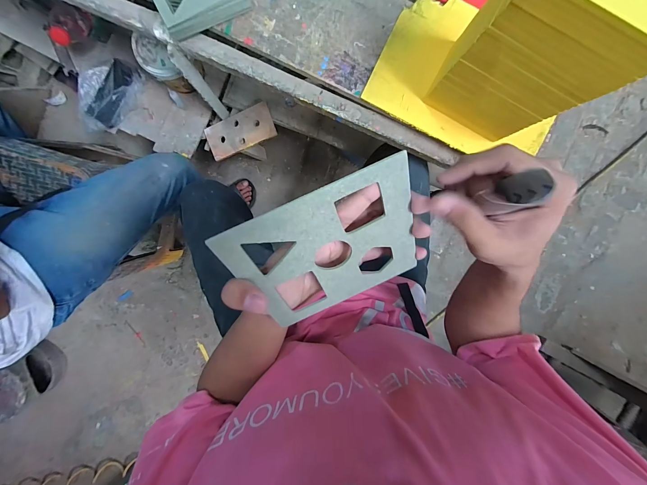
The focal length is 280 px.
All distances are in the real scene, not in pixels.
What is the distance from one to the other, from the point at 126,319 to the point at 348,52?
49.40 inches

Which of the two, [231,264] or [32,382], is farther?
[32,382]

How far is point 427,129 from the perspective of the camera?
1.557 ft

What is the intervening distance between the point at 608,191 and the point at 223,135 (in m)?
1.533

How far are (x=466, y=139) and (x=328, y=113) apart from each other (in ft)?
0.791

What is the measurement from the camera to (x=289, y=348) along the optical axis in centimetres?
38.0

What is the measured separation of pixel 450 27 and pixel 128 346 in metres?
1.466

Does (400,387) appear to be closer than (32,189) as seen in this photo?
Yes

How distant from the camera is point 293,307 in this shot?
0.249 m

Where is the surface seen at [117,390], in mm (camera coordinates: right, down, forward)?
(-864, 621, 1182)

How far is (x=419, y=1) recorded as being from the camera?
45.9 centimetres

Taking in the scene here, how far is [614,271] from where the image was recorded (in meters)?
1.227

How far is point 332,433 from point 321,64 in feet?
1.672

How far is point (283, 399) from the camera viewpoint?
0.962 feet

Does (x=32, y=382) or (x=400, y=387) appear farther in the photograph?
(x=32, y=382)

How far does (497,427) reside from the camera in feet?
0.738

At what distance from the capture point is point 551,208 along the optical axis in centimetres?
18.6

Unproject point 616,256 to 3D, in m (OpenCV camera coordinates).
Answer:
(1.269, 0.059, 1.220)

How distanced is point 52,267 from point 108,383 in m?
0.969

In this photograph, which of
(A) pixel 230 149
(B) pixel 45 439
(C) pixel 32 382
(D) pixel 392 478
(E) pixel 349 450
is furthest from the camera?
(B) pixel 45 439

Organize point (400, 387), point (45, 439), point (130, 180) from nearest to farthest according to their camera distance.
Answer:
point (400, 387) < point (130, 180) < point (45, 439)

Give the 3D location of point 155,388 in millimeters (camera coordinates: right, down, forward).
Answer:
(-704, 612, 1183)

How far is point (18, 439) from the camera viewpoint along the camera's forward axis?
117.7 cm
